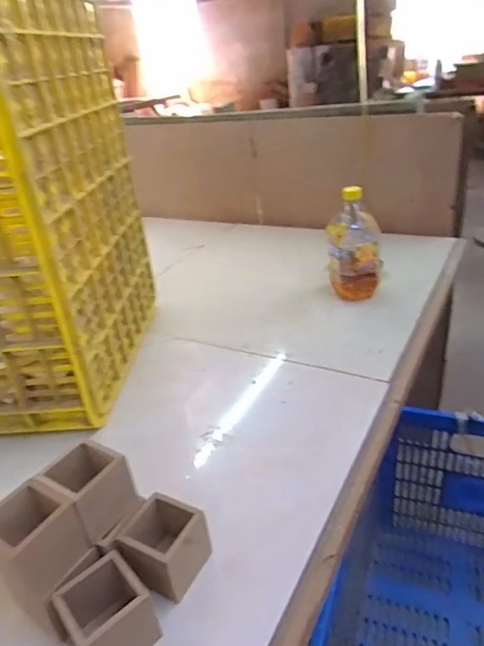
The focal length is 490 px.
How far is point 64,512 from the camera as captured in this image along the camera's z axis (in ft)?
1.341

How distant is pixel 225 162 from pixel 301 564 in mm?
1139

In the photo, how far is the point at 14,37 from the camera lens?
1.628 feet

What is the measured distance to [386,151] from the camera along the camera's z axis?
114.6cm

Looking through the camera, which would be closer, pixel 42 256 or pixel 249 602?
pixel 249 602

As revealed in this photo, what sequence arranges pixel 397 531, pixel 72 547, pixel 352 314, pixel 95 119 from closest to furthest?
pixel 72 547 < pixel 95 119 < pixel 352 314 < pixel 397 531

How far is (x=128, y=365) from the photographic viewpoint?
776 millimetres

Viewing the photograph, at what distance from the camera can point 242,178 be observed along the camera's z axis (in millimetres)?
1381

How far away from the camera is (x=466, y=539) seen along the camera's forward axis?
1.194 metres

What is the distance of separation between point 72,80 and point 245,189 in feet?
2.589

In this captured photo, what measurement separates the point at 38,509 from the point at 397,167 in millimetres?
1051

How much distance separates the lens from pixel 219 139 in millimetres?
1355

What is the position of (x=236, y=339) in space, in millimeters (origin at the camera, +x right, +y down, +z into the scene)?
(-10, 28, 839)

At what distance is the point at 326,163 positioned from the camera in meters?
1.230

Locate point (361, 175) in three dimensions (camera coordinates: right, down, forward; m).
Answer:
(0.291, -0.359, 1.185)

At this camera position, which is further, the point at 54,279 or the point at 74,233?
the point at 74,233

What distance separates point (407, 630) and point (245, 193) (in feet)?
3.781

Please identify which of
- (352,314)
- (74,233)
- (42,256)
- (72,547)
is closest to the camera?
(72,547)

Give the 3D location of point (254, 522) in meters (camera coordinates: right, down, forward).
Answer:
(0.013, 0.215, 0.524)

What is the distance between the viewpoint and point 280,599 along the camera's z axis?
1.477ft

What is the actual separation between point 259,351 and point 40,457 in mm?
366

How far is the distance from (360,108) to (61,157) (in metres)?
0.778

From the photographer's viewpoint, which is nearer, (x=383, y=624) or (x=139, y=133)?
(x=383, y=624)
